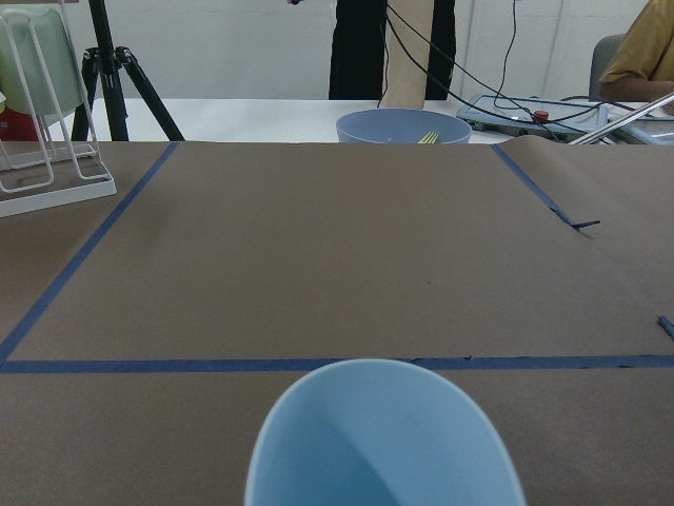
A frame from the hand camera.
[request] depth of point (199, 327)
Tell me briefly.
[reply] In this image, the depth of point (199, 327) is roughly 30.2 cm.
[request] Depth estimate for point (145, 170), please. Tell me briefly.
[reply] Point (145, 170) has a depth from the camera of 52.8 cm.
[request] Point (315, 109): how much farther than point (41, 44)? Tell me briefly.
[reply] Point (315, 109) is farther from the camera than point (41, 44) by 73.9 cm.
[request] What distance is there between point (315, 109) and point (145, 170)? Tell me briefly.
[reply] Between point (315, 109) and point (145, 170), the distance is 70.3 cm.
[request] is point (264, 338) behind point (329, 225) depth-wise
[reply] No.
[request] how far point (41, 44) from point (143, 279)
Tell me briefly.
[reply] Taking depth into account, point (41, 44) and point (143, 279) are 24.7 cm apart.
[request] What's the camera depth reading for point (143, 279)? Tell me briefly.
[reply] Seen from the camera, point (143, 279) lies at a depth of 34.7 cm.
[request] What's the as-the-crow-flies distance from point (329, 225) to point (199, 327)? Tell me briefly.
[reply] Going straight from point (329, 225) to point (199, 327) covers 16.1 cm.
